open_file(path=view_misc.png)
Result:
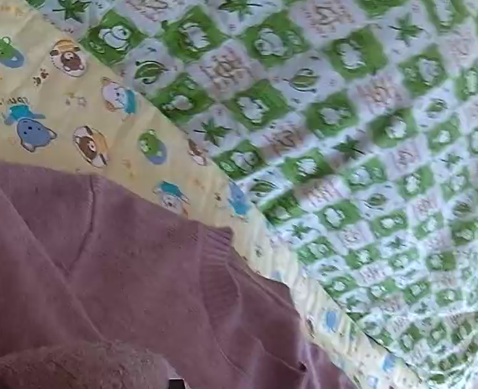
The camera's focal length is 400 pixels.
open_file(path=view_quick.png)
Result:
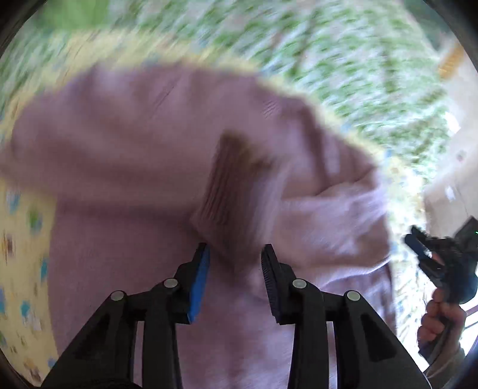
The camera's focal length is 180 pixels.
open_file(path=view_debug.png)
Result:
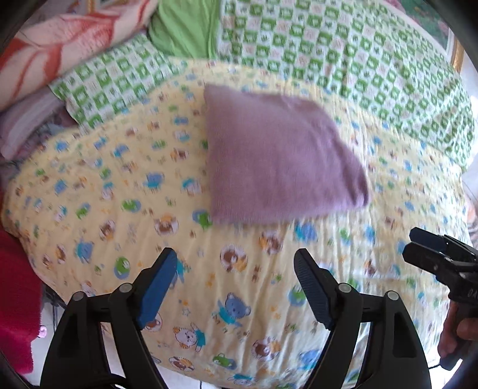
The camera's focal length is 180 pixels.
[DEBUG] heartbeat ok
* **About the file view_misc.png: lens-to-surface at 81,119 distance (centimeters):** 26.0
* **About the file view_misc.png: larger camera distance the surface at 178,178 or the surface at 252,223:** surface at 252,223
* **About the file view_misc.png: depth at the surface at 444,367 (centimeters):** 63.4
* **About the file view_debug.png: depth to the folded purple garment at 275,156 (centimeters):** 22.2
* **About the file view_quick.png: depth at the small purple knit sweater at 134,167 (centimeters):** 15.1
